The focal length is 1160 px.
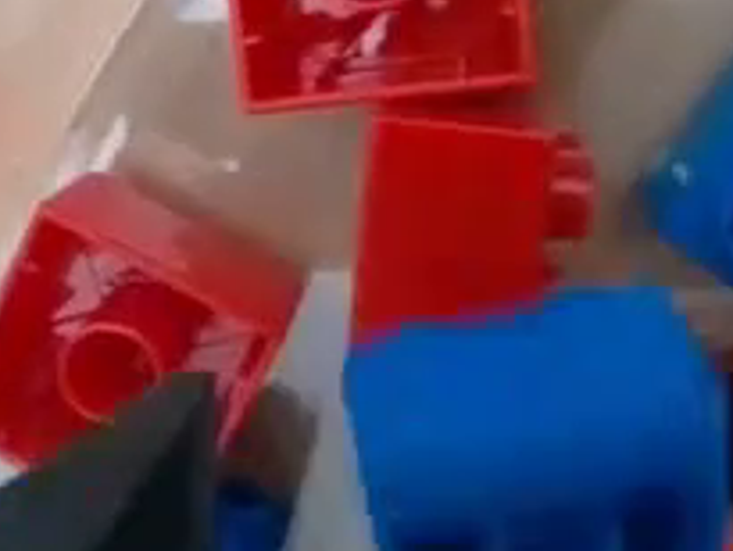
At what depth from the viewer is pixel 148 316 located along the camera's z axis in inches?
5.56

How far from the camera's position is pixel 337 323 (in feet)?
0.519

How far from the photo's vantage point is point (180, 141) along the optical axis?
15.4 cm

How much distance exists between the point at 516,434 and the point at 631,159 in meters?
0.061

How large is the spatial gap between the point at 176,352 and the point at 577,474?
5.9cm

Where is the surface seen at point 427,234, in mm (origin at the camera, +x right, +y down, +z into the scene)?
(6, -4, 122)

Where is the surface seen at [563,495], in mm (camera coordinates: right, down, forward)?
(17, 19, 100)

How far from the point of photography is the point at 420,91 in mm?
126

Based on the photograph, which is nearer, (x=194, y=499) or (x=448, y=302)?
(x=194, y=499)

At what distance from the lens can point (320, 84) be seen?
0.418 ft

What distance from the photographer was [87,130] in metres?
0.155

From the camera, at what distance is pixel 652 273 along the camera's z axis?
0.503ft

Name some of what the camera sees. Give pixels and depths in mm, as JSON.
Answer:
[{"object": "small blue cube brick", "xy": [534, 477], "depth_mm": 100}]

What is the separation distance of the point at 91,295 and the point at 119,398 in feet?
0.043

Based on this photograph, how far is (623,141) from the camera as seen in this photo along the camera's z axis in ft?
0.488

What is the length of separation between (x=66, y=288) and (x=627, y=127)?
0.073 meters
